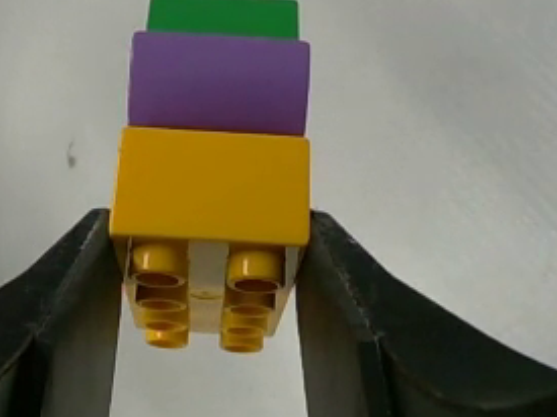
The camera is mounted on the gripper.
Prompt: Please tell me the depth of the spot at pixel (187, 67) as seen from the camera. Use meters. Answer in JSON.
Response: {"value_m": 0.139}

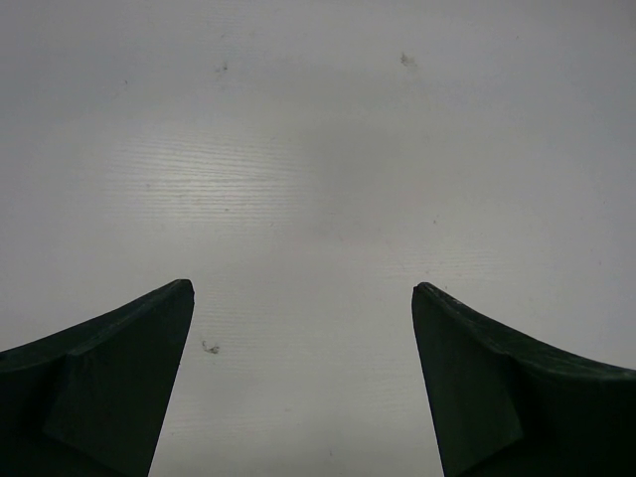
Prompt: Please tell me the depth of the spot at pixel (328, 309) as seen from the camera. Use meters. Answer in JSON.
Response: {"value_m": 0.372}

